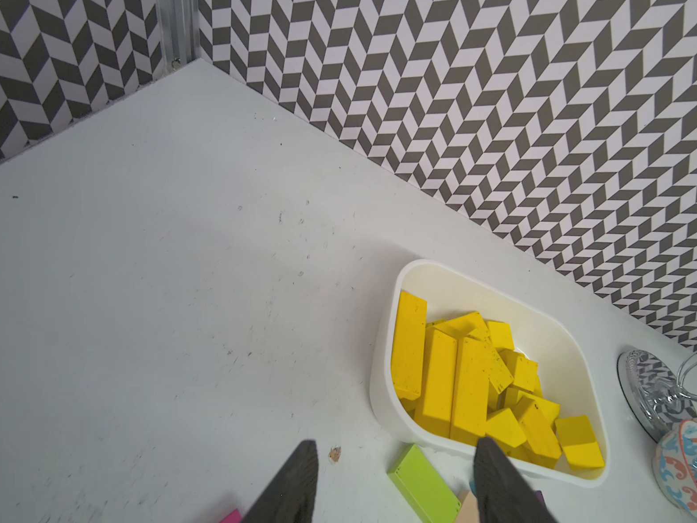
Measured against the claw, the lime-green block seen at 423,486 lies right.
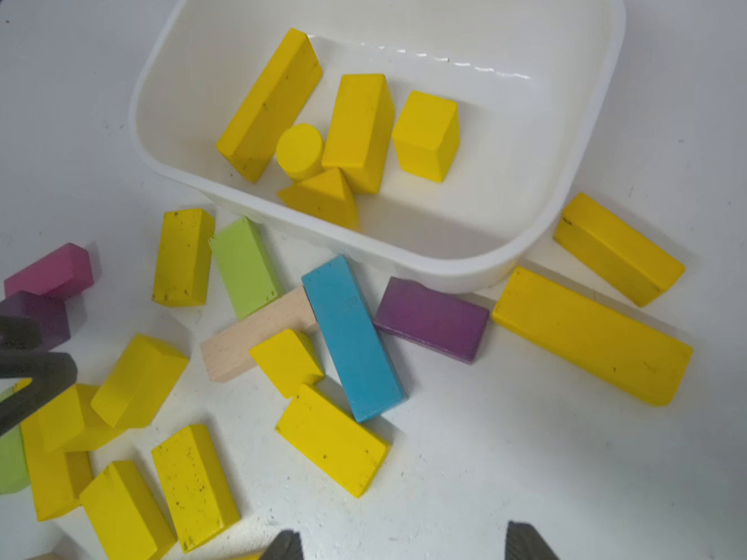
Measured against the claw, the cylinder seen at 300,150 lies left.
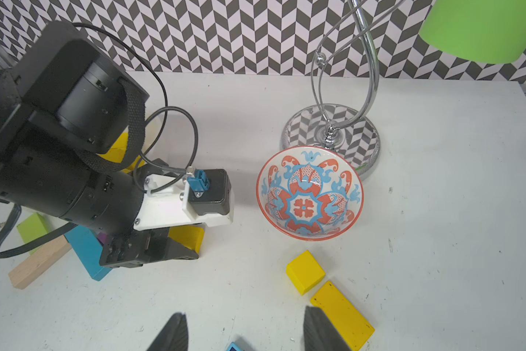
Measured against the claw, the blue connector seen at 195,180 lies left.
